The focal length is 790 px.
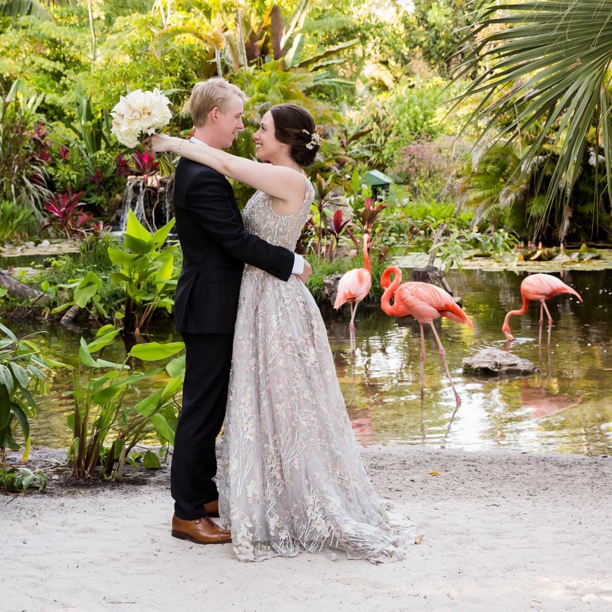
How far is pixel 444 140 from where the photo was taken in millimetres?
19969

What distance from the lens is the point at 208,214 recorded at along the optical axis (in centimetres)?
305

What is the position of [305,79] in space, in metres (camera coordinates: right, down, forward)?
(-0.01, -4.30, 14.91)

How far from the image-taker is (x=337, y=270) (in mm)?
10523

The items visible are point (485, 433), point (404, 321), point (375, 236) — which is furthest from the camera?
point (375, 236)

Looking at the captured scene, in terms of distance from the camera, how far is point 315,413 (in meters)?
3.25

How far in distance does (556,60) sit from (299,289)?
6.34 feet

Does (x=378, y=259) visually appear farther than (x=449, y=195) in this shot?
No

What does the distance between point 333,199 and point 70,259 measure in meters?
3.84

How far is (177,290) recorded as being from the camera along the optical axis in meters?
3.22

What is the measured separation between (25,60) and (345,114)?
951 centimetres

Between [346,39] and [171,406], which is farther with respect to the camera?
[346,39]

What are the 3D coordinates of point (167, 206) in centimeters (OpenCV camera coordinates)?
(-306, -219, 1734)

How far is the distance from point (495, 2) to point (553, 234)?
11.7 metres

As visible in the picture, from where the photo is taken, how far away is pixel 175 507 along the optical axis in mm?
3293

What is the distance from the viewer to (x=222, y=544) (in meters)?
3.23

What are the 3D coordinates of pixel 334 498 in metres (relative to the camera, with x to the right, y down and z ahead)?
(0.11, 0.77, 3.17)

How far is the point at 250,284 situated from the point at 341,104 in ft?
73.6

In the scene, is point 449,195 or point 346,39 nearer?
point 449,195

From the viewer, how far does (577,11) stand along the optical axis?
3889mm

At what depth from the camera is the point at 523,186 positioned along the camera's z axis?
15.3 metres

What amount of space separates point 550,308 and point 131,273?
5.75 m

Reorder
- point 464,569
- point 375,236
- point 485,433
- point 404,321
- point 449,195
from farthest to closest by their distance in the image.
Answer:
point 449,195 > point 375,236 > point 404,321 > point 485,433 > point 464,569
